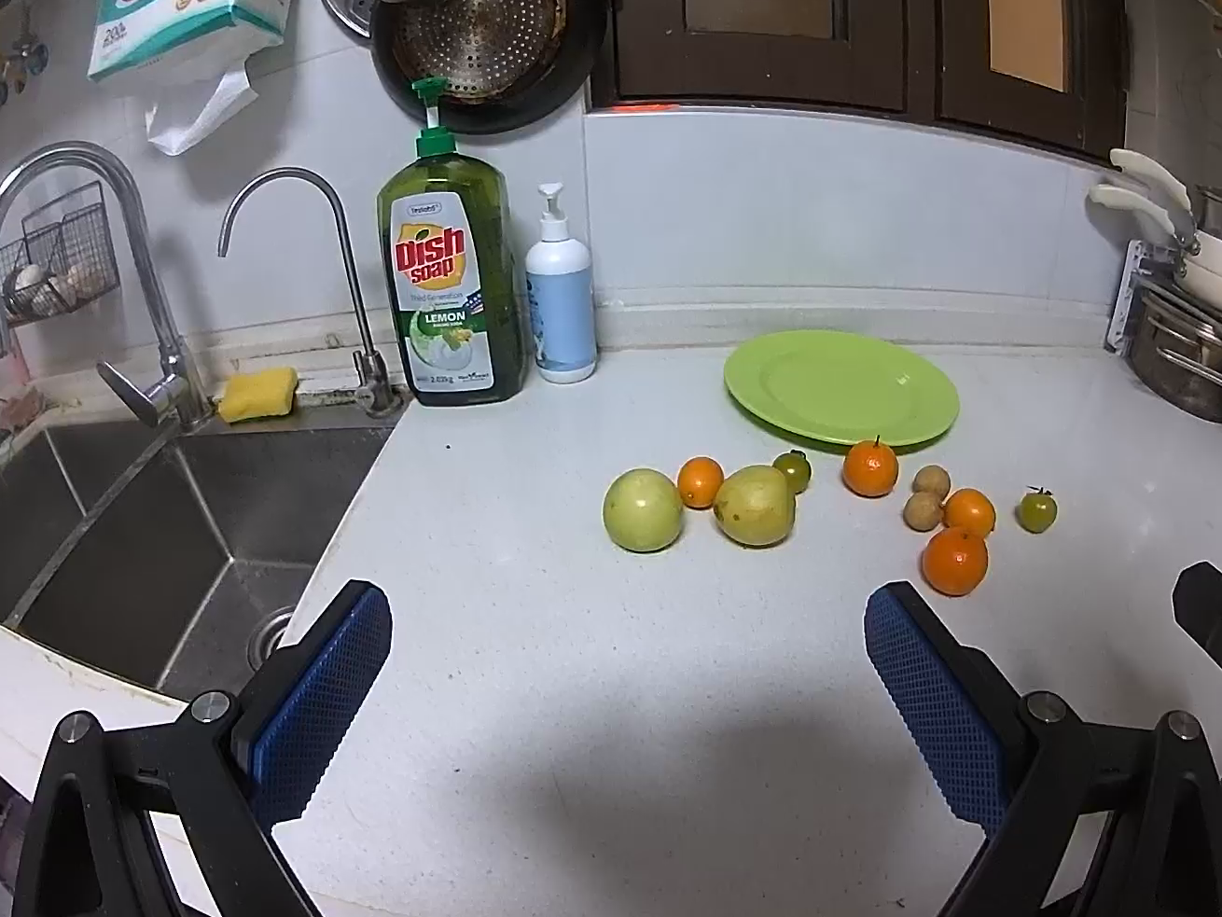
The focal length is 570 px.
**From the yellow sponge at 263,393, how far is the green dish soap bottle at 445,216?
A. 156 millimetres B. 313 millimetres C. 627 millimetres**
B

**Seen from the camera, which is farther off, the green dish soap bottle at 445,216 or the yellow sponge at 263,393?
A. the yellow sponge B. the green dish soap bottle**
A

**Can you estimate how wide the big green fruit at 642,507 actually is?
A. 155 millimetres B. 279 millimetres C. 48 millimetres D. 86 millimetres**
C

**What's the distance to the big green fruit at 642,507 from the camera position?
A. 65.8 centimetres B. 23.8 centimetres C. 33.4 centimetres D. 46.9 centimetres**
C

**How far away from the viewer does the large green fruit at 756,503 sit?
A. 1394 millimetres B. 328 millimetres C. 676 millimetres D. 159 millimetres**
B

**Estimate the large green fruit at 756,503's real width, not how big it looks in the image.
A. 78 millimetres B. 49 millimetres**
B

